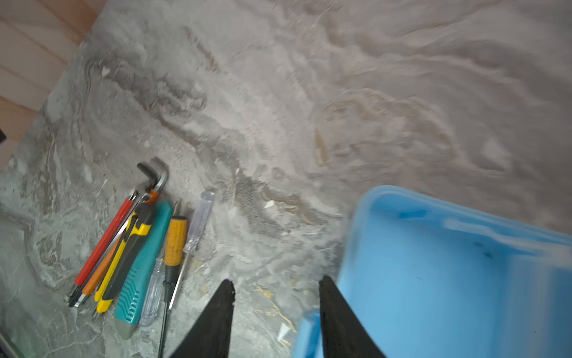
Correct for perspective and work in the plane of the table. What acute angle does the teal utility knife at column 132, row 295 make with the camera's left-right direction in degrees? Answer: 78 deg
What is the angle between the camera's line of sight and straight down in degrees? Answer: 14 deg
